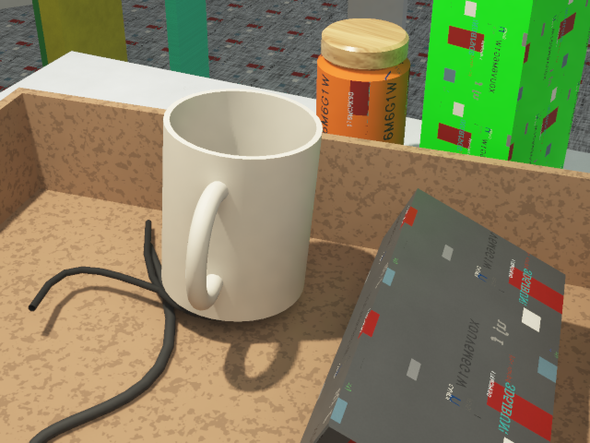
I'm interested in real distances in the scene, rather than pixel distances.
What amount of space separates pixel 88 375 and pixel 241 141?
0.152 meters

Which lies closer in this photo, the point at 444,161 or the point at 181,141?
the point at 181,141

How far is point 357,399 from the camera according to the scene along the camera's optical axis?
13.30 inches

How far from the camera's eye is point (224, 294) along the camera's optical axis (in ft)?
1.496

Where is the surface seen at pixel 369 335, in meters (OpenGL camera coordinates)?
(0.031, -0.047, -0.366)

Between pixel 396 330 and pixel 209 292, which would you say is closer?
pixel 396 330

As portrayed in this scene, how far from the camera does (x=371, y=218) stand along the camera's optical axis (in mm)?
538

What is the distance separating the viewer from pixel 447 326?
392 mm

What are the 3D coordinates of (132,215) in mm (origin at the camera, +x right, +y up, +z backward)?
(-107, 4, -580)

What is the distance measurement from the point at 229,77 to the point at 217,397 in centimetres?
260.5

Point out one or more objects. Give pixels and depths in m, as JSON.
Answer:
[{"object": "mug", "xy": [244, 198], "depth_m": 0.425}]

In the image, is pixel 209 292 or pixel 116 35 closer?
pixel 209 292

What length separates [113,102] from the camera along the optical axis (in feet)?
1.828

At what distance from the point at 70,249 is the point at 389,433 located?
11.19 inches

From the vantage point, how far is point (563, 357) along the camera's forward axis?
467 millimetres

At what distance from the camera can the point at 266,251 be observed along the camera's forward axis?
1.463 feet

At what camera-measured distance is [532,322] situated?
42.1cm

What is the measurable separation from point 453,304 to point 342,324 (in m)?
0.097
